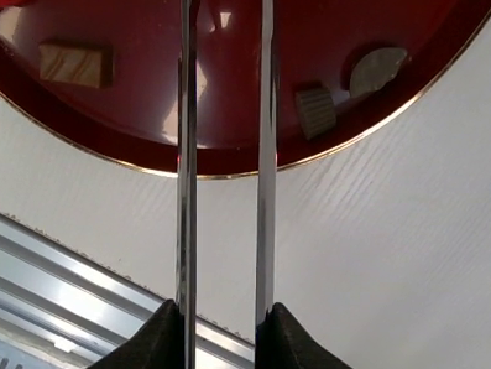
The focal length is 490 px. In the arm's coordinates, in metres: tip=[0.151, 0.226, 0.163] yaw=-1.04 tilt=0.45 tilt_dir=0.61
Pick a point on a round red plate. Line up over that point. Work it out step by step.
Round red plate: pixel (343, 5)
Going straight down, the gripper lands at: (239, 175)
Offset right in the image ≈ 0.051 m
Offset up in the image ≈ 0.092 m
Image right, in the arm's axes = (cos(yaw), sin(yaw)) = (cos(-1.04), sin(-1.04)) = (0.506, -0.862)
Image up, in the arm's axes = (-sin(yaw), cos(yaw)) = (0.862, 0.506)
Move = offset right × image right + offset up × image up = 0.051 × (0.506, -0.862) + 0.092 × (0.862, 0.506) = (0.105, 0.003) m
Goal = tip + move = (0.151, 0.226) + (0.105, 0.003) = (0.256, 0.229) m
Distance to move = √(0.105² + 0.003²) = 0.105 m
Lined up before the move (within 0.02 m)? 0.105 ≥ 0.02, so no
